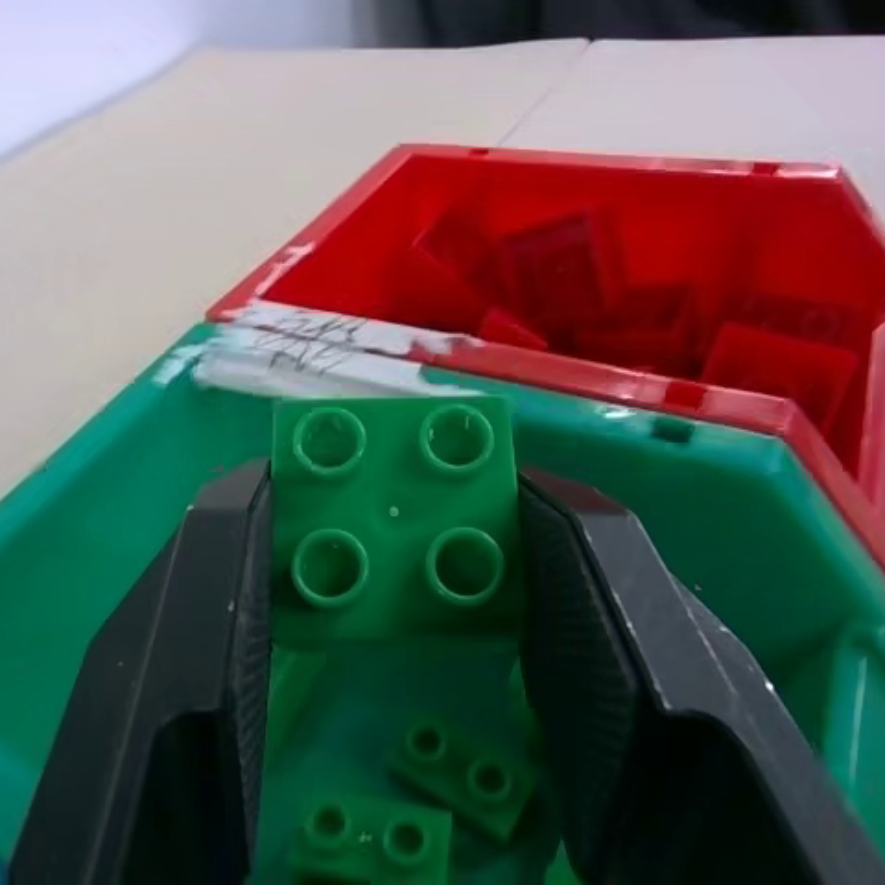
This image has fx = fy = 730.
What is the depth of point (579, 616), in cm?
7.0
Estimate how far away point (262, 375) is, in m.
0.182
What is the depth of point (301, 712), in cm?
17.9
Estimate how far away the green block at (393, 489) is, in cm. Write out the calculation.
Actual span: about 3.0 cm
Opposite edges: (392, 401), (397, 635)
Span in the image = sqrt((397 - 392)^2 + (635 - 401)^2) = 234 px
Distance = focal length * actual span / span in the image = 730 * 3.0 / 234 = 9.4 cm
